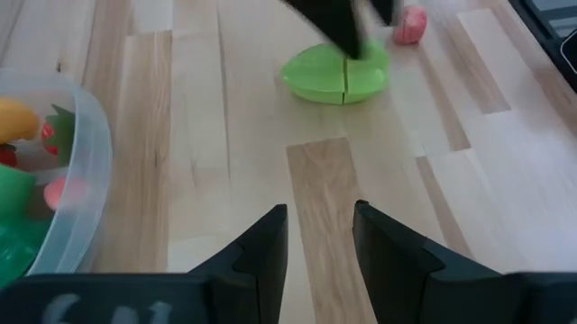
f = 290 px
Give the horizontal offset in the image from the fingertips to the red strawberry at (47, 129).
16.9 centimetres left.
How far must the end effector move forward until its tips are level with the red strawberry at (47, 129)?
8.8 centimetres.
